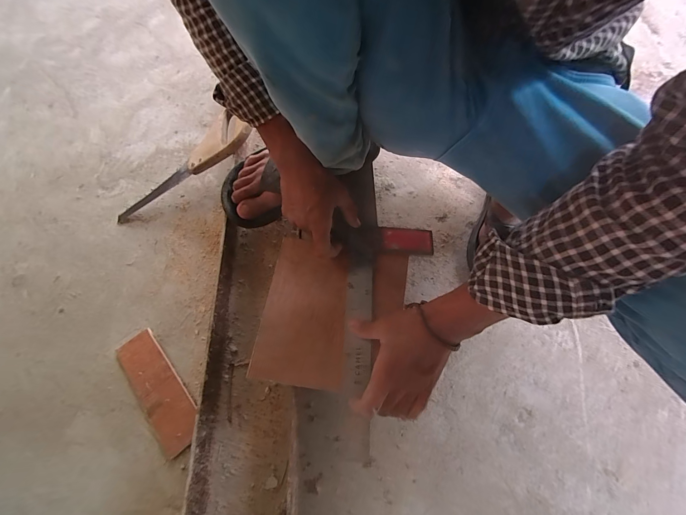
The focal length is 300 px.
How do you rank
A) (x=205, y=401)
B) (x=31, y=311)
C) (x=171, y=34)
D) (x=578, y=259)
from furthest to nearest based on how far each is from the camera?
(x=171, y=34) > (x=31, y=311) > (x=205, y=401) > (x=578, y=259)

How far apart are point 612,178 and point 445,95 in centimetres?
15.7

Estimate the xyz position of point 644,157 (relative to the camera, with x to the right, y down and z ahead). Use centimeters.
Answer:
(19.7, -6.5, 19.6)

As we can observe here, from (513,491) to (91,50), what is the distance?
127.3cm

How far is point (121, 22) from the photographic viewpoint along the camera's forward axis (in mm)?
813

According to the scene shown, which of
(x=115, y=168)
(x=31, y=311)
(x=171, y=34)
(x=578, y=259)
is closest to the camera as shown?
(x=578, y=259)

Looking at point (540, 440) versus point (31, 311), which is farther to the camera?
point (31, 311)

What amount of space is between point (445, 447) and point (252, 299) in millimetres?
363

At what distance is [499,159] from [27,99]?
3.288ft

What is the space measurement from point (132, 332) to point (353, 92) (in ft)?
1.64

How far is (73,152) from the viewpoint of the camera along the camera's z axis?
24.74 inches

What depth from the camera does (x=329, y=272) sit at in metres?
0.43

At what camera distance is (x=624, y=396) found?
460 millimetres

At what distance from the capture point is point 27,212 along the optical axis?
580 mm

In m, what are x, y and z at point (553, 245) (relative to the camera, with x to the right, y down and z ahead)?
(0.161, -0.009, 0.228)

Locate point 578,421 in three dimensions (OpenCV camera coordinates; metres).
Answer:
(0.354, 0.246, 0.448)

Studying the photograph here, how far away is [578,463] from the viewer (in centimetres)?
42.8

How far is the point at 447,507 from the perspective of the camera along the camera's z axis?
0.41 meters

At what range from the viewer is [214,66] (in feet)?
1.14

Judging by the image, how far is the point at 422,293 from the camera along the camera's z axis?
20.56 inches

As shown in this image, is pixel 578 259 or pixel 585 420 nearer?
pixel 578 259

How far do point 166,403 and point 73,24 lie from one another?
1.02 metres
